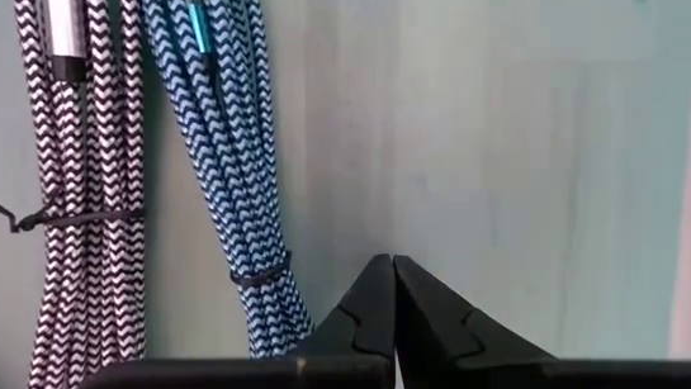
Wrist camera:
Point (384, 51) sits 9.3 centimetres from the camera.
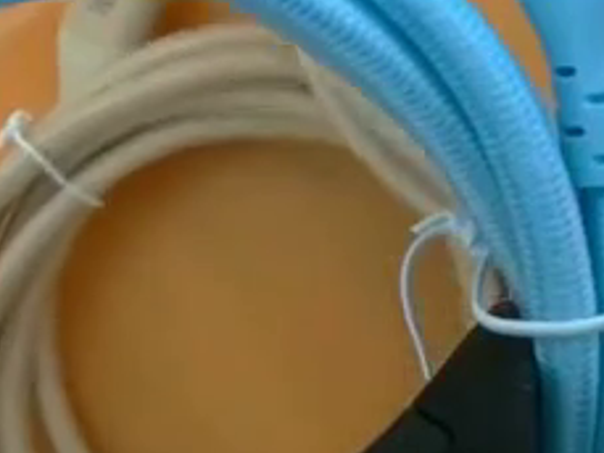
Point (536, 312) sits 8.7 centimetres from the camera.
